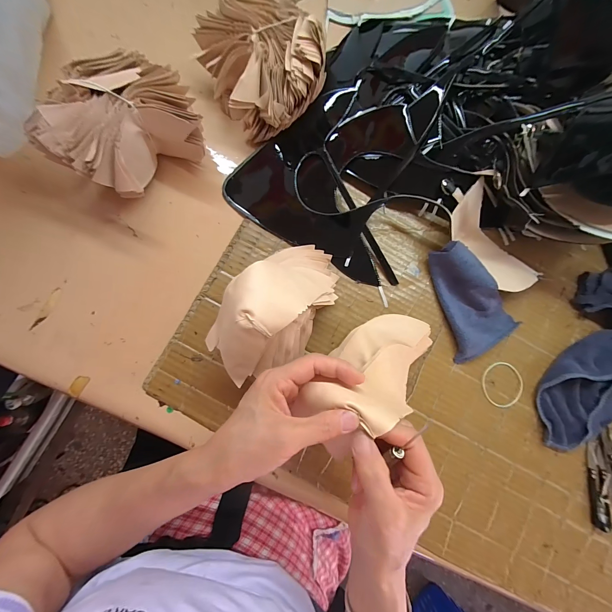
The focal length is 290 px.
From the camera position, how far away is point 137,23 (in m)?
0.407

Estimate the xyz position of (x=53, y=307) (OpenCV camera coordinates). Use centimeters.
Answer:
(-30.9, 0.1, 35.1)

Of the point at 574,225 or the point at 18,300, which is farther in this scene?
the point at 18,300

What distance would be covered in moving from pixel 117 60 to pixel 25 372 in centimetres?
37.2

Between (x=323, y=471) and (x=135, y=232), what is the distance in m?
0.378

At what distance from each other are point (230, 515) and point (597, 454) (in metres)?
0.458

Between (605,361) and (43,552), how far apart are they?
61.8 cm

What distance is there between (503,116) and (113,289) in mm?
514

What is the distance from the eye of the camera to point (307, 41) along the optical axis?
0.319m

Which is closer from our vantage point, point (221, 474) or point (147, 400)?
point (221, 474)

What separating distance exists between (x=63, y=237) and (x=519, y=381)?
0.603 metres

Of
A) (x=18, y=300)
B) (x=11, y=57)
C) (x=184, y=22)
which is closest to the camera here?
(x=11, y=57)

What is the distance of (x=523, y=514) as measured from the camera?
351mm

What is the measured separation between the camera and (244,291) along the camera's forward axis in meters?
0.255

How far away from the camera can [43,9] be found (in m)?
0.366

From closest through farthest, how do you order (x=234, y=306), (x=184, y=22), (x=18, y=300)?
(x=234, y=306) → (x=18, y=300) → (x=184, y=22)

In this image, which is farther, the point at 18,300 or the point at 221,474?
the point at 18,300

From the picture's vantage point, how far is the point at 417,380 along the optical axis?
0.363 m

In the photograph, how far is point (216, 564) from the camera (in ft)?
0.871

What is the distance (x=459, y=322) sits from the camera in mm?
364

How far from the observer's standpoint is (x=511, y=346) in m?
0.376

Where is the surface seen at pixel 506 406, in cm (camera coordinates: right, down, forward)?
(25.6, 12.9, 36.6)

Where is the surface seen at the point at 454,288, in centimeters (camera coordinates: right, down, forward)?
(18.9, -2.3, 36.5)
